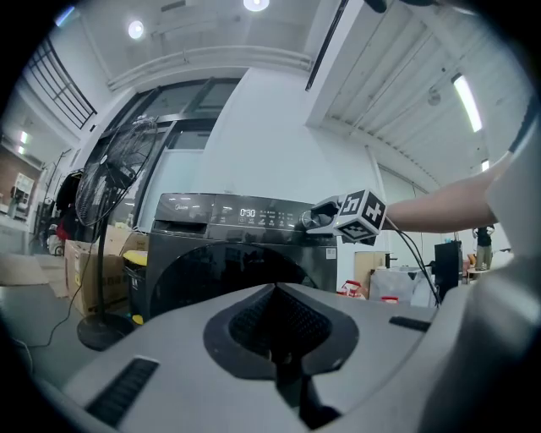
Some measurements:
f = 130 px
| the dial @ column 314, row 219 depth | 1.2 ft |
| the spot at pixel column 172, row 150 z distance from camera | 4.9 ft |
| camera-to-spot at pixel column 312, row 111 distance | 4.2 ft |
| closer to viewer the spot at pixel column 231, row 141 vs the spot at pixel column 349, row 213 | the spot at pixel column 349, row 213 |
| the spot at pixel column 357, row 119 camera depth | 4.7 ft |
